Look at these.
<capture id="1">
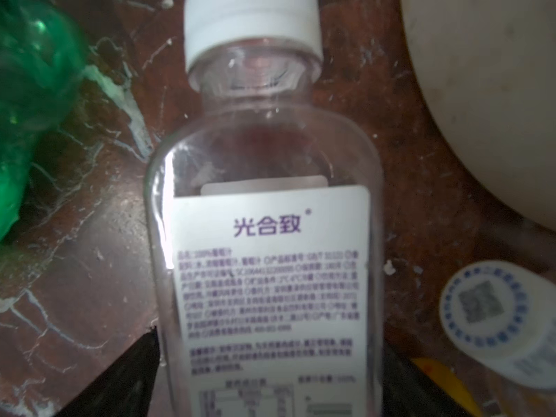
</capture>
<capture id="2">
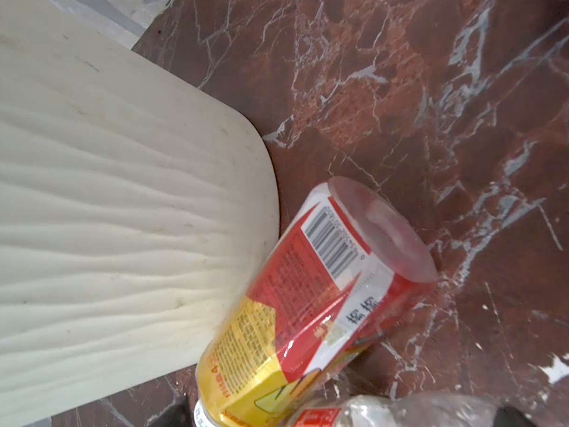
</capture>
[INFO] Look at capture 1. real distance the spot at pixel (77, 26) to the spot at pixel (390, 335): 7.2 in.
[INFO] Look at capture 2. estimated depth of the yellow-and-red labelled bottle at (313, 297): 5.3 in.
